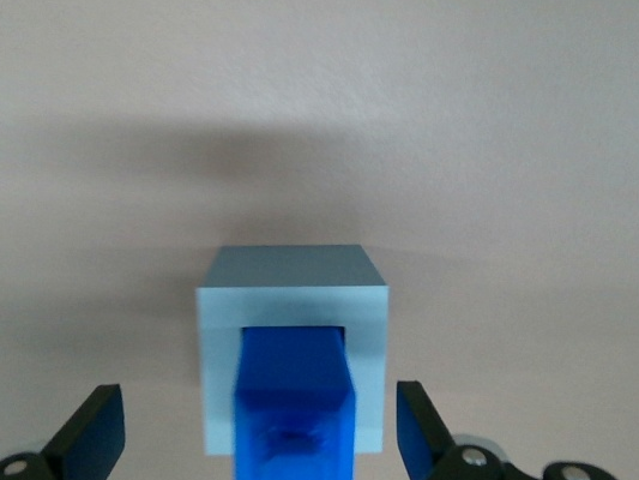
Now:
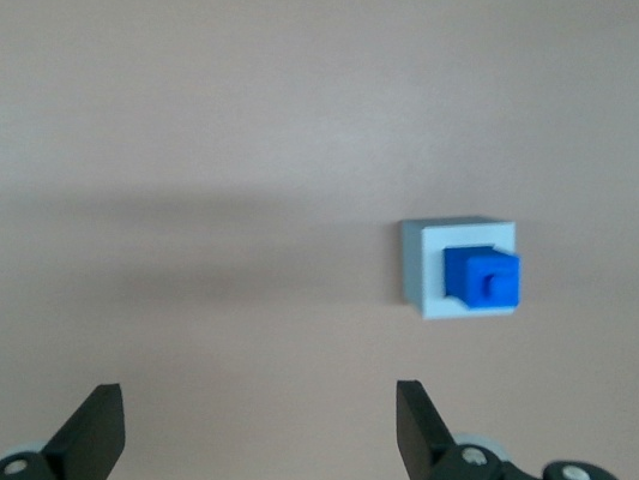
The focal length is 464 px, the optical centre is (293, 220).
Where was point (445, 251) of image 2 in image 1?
[243, 332]
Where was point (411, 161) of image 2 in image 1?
[237, 140]
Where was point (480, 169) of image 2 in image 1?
[364, 161]
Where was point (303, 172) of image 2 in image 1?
[37, 151]
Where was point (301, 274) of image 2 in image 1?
[44, 328]
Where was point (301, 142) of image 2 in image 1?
[30, 95]
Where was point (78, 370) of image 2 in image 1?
out of view
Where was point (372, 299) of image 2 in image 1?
[168, 374]
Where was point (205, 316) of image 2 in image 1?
out of view
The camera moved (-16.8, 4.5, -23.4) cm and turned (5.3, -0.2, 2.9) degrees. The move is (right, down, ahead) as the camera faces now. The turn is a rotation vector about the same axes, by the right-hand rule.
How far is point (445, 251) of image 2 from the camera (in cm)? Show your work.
Same point in image 1: (243, 332)
Lens distortion: small
Without the rotation = (243, 332) rotated by (-5.3, 0.2, -2.9) degrees = (250, 381)
Parallax in x = 250 - 445 = -195 px
Pixels from centre = 250 - 293 = -43 px
Depth = (focal length × move right - pixels from centre × move ahead) / parallax = (464 × (-16.8) - (-43) × (-23.4)) / (-195) = (-7795.2 - 1006.2) / (-195) = -8801.4 / (-195) = 45.1 cm
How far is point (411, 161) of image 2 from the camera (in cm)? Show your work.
Same point in image 1: (237, 140)
Lens distortion: small
Without the rotation = (237, 140) rotated by (-5.3, 0.2, -2.9) degrees = (236, 186)
Parallax in x = 236 - 411 = -175 px
Pixels from centre = 236 - 293 = -57 px
Depth = (focal length × move right - pixels from centre × move ahead) / parallax = (464 × (-16.8) - (-57) × (-23.4)) / (-175) = (-7795.2 - 1333.8) / (-175) = -9129 / (-175) = 52.2 cm
